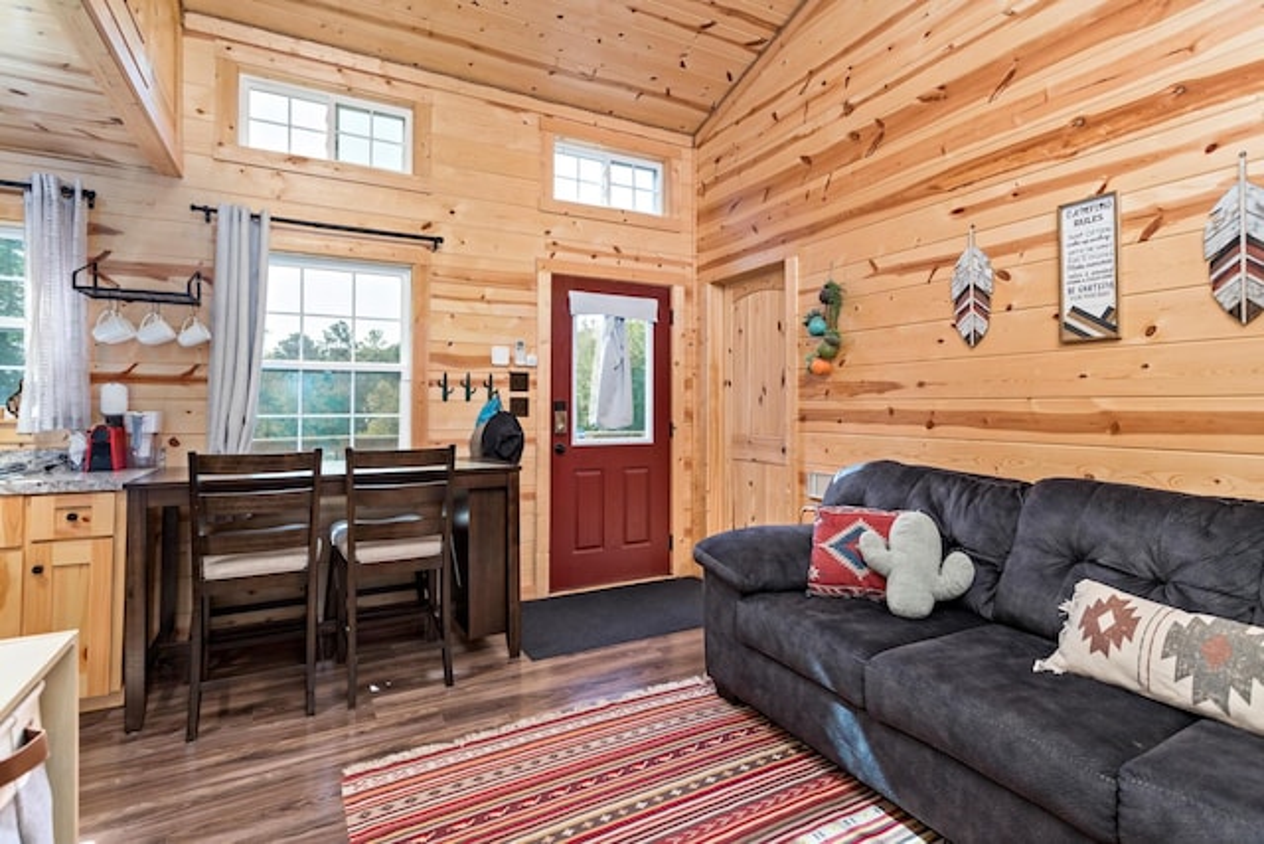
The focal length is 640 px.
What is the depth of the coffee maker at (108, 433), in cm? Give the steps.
Opposite edges: (105, 383), (105, 471)
Actual size ≈ 39.5 cm
Size in the image = 471 - 383 = 88 px
Distance = focal length × actual size / size in the image = 640 × 39.5 / 88 = 287.3 cm
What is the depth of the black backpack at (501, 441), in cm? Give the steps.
Opposite edges: (471, 439), (525, 439)
Actual size ≈ 30.4 cm
Size in the image = 525 - 471 = 54 px
Distance = focal length × actual size / size in the image = 640 × 30.4 / 54 = 360.3 cm
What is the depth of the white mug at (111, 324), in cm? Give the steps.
Opposite edges: (91, 331), (136, 331)
Actual size ≈ 20.8 cm
Size in the image = 136 - 91 = 45 px
Distance = focal length × actual size / size in the image = 640 × 20.8 / 45 = 295.8 cm
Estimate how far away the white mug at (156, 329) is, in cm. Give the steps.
Opposite edges: (146, 314), (170, 342)
Actual size ≈ 17.6 cm
Size in the image = √((170 - 146)² + (342 - 314)²) = 37 px
Distance = focal length × actual size / size in the image = 640 × 17.6 / 37 = 304.4 cm
